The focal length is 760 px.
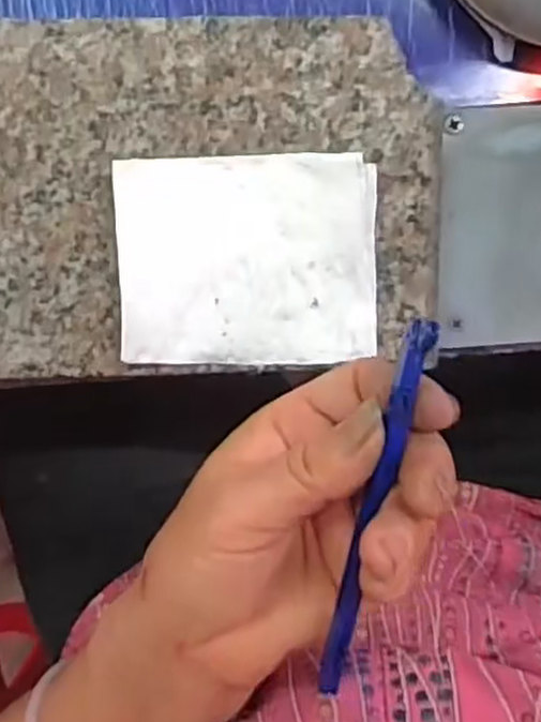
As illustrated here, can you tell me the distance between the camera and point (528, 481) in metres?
0.527

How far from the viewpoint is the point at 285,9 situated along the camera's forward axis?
0.916 ft

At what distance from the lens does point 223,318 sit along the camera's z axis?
287 millimetres

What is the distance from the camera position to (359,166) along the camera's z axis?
26.1 cm

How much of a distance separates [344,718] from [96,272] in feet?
0.609

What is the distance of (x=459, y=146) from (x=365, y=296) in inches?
2.77

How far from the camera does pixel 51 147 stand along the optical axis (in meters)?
0.271

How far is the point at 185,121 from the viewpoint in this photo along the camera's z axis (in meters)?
0.269

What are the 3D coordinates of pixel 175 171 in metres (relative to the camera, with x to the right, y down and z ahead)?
(-0.035, -0.069, 0.268)

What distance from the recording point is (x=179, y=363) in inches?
11.33

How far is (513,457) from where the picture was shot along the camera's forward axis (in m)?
0.528

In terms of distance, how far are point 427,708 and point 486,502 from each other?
5.96 inches

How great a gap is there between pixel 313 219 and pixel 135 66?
0.279 feet

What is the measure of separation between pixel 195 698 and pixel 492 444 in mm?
317

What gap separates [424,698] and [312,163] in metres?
0.201

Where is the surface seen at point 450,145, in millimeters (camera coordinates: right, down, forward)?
(70, -84, 286)

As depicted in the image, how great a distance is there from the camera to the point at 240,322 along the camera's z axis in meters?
0.287

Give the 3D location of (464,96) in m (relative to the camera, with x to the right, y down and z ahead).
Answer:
(0.076, -0.103, 0.284)
